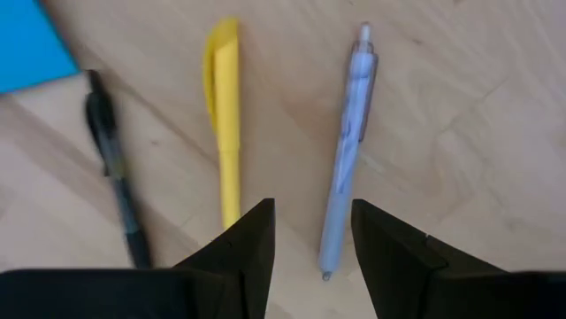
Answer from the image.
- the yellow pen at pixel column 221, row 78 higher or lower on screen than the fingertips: Higher
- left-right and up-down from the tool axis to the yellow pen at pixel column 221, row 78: Left by 0.041 m and up by 0.044 m
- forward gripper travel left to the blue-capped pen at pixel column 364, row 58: 0.050 m
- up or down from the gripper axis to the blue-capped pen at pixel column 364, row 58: Up
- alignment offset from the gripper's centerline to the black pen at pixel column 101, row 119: Left by 0.105 m and up by 0.025 m
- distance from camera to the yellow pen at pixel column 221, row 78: 0.138 m
